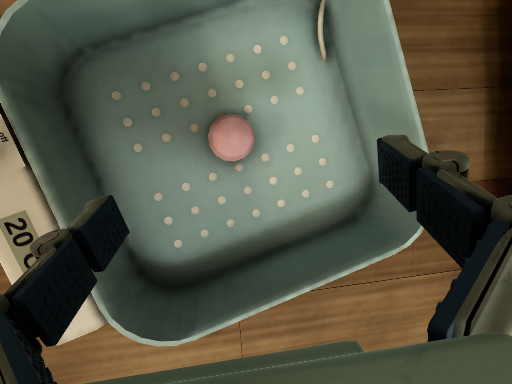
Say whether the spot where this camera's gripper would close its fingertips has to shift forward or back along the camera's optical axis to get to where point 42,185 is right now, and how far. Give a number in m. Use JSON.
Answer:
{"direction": "forward", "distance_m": 0.077}

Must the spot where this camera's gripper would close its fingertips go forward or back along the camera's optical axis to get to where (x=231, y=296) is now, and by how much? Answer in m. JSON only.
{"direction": "forward", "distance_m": 0.155}

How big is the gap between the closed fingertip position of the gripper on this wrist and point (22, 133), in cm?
18.8

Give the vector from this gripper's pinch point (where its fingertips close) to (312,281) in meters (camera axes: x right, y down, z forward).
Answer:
(0.058, 0.085, 0.128)

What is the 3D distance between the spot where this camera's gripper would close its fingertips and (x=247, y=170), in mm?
218

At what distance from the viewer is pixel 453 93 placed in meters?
0.459

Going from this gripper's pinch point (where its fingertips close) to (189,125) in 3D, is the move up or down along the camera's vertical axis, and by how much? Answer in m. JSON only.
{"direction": "up", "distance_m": 0.074}

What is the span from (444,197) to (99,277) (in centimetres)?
26.7

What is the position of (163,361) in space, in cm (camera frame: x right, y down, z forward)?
(-12.4, 22.8, 43.4)

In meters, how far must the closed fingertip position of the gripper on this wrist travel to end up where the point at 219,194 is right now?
0.218

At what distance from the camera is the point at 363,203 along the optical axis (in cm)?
41.4

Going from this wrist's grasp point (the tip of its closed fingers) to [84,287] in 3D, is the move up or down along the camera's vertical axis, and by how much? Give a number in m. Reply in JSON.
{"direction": "down", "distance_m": 0.042}

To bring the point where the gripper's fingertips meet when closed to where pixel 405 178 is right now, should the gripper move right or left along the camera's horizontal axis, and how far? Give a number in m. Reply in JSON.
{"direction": "right", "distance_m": 0.068}

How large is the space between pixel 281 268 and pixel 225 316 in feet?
0.277

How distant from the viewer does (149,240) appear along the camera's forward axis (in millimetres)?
377

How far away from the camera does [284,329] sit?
1.502 feet

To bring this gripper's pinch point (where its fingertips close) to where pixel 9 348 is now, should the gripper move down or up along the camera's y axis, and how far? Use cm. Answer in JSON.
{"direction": "down", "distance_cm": 4.3}

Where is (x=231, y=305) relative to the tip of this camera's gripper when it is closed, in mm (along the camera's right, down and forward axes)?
(-18, 110, 137)

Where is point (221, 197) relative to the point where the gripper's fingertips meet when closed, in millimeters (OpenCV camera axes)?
(-36, 9, 214)

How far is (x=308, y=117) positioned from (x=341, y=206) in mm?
120
